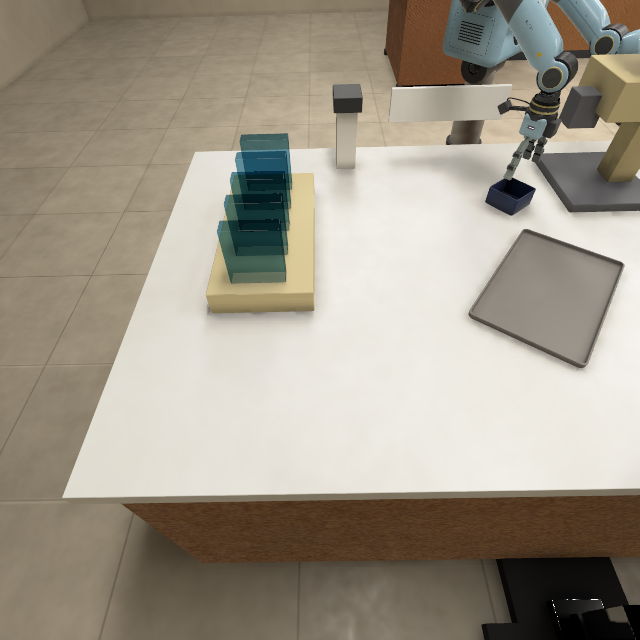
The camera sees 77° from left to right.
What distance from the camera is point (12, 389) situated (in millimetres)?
1786

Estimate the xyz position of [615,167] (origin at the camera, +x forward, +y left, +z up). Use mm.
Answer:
(1118, -822, 424)

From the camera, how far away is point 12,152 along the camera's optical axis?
3.197m

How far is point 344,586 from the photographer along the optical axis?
1285 mm

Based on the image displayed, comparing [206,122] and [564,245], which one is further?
[206,122]

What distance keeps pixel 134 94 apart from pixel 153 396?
13.677 ft

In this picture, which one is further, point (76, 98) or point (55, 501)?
point (76, 98)

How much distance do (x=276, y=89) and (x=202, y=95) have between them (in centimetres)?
70.8

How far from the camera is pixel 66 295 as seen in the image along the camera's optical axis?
2.155 metres

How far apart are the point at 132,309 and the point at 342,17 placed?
17.651ft

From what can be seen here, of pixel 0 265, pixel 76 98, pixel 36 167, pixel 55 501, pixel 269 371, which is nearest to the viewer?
pixel 269 371

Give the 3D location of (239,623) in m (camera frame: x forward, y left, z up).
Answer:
(1.230, 0.246, -0.929)

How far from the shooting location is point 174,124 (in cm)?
345.1

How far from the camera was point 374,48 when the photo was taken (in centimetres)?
458.4

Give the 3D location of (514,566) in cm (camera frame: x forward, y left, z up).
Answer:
(123.2, -59.6, -75.6)

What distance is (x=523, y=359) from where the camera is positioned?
801 millimetres

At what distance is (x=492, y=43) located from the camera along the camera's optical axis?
4.167 feet

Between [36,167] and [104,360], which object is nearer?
[104,360]

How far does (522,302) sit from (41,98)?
4817 millimetres

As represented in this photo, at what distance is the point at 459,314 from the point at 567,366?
227mm

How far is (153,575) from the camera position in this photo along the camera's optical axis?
131.7 centimetres

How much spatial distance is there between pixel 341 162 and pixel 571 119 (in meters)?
0.621

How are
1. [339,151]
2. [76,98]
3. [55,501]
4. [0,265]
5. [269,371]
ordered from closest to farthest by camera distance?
[269,371], [339,151], [55,501], [0,265], [76,98]
